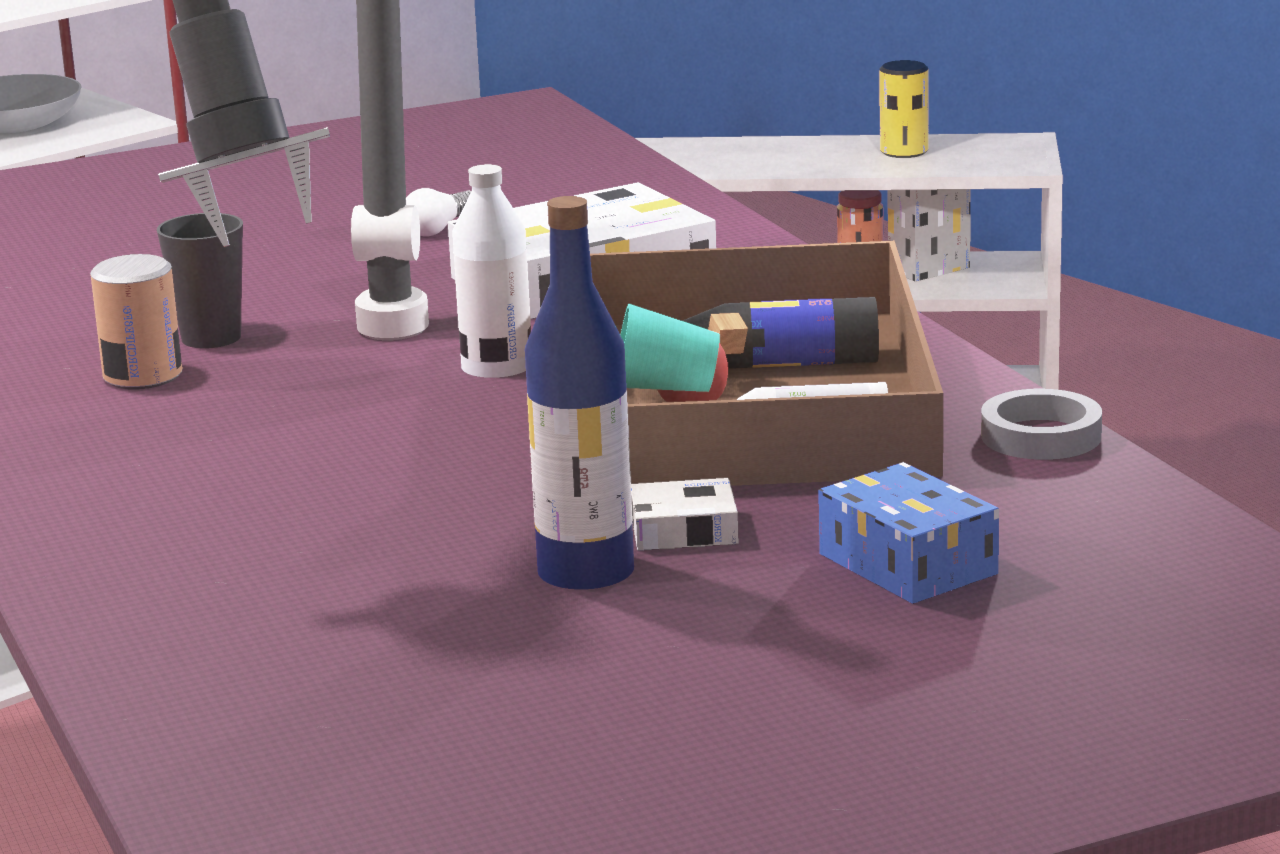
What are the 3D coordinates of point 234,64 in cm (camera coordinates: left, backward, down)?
(30.9, -213.7, -27.7)

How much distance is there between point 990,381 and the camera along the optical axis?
253.6 cm

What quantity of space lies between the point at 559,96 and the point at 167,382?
1014 mm

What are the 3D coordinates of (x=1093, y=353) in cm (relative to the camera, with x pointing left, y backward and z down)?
(-82.3, -508.7, -13.3)

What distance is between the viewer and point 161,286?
2576 mm

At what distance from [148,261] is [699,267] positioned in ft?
1.705

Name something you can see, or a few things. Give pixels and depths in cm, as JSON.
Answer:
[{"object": "box", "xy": [684, 514], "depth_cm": 221.7}, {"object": "bulb", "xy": [436, 208], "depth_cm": 296.4}]

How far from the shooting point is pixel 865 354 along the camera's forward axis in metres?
2.558

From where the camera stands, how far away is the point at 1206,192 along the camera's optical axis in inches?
202.95

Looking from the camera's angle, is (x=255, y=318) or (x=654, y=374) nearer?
(x=654, y=374)

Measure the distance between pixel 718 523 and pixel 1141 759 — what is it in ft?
1.509

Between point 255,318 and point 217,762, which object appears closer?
point 217,762

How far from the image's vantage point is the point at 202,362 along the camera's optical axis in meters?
2.661

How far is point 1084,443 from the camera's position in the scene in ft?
7.776

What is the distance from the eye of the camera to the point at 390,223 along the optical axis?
8.739ft

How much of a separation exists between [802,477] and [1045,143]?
1.637 metres

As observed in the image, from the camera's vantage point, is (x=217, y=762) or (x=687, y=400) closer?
(x=217, y=762)

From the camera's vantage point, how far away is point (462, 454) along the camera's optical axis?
242.5 centimetres
